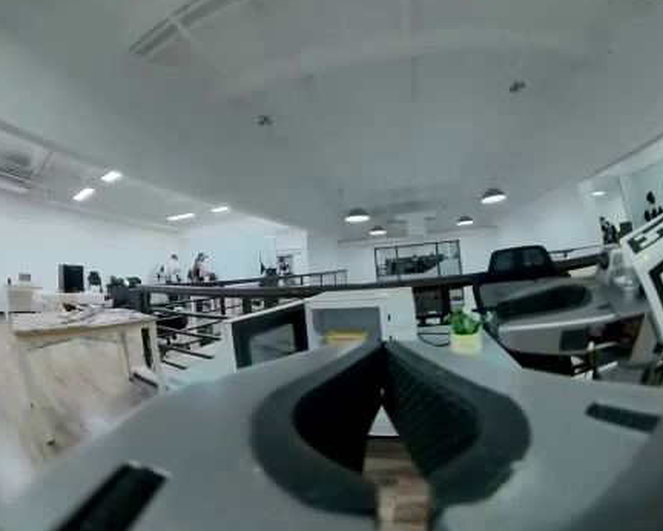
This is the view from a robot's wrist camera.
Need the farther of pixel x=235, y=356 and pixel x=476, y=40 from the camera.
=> pixel x=476, y=40
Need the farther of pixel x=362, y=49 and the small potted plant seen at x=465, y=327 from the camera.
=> pixel x=362, y=49
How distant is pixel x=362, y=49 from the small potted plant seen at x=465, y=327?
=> 306 cm
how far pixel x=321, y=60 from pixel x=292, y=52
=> 37 cm
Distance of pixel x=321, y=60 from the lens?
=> 221 cm
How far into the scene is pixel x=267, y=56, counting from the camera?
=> 212 cm
